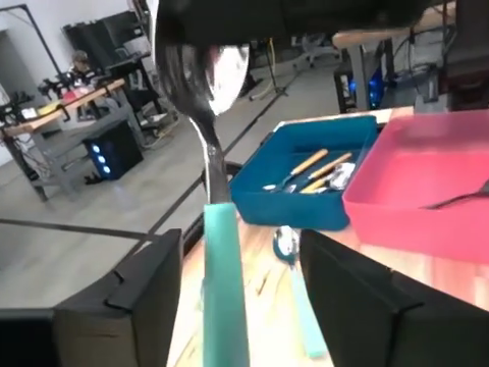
Relative to where the hand is now, is the teal handle at pixel (315, 347) left or right?
1: right
2: left
1: right
How far does the camera sit from the teal handle at pixel (315, 347)?
1: 54.8 cm
2: 17.7 cm
3: 96.3 cm
4: 31.1 cm
4: 31.1 cm
In the eye-in-hand camera, how far vertically is the teal handle at pixel (315, 347) from the gripper's approach line?
1: down 19.4 cm
2: up 19.4 cm
1: down 19.4 cm
